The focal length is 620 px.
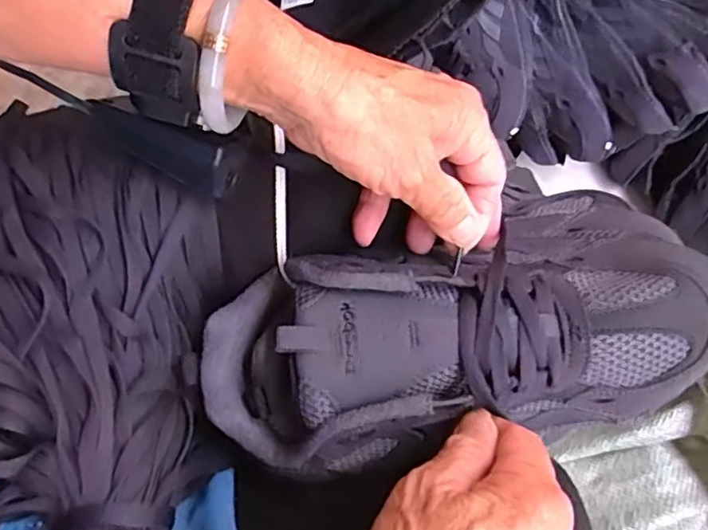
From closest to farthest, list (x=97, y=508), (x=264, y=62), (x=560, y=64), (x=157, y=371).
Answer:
(x=264, y=62) < (x=97, y=508) < (x=157, y=371) < (x=560, y=64)

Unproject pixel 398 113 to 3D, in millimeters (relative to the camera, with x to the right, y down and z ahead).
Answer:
(18, -60, 246)

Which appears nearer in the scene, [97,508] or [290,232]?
[97,508]

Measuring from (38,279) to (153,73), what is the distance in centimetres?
11.3

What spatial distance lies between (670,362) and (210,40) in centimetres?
24.2

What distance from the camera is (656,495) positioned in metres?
0.584

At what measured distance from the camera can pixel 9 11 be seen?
0.780ft

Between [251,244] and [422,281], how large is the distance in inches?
3.79

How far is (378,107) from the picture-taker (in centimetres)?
24.2

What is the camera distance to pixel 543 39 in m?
0.674

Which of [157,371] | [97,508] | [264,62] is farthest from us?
[157,371]

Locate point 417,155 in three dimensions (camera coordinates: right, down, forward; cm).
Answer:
(2.6, -4.5, 25.4)

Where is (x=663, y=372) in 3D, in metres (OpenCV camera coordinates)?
(0.143, 0.050, 0.286)

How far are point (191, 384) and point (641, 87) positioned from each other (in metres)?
0.591

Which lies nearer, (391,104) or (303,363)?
(391,104)

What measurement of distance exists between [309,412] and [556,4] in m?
0.575

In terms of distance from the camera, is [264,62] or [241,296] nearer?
[264,62]

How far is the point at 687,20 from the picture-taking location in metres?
0.615

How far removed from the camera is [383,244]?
319mm

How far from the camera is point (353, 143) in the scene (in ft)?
0.798

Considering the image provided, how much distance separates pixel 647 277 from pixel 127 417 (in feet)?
0.815

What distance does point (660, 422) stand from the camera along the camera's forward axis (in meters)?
0.593

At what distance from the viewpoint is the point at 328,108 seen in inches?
9.40
